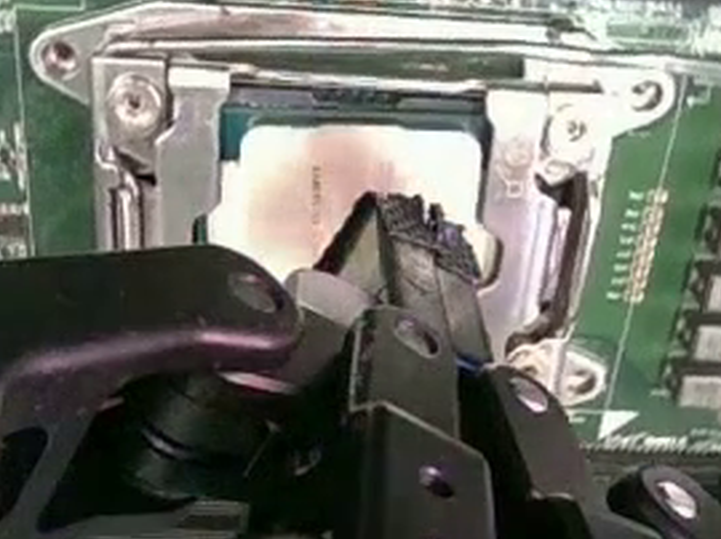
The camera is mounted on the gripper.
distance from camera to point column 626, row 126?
Approximately 17.6 cm
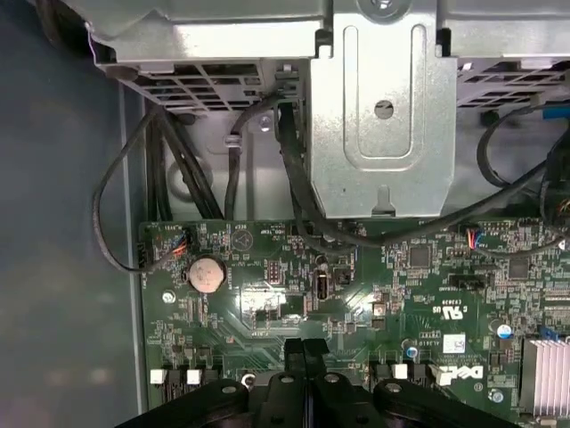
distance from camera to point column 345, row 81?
Approximately 11.6 cm
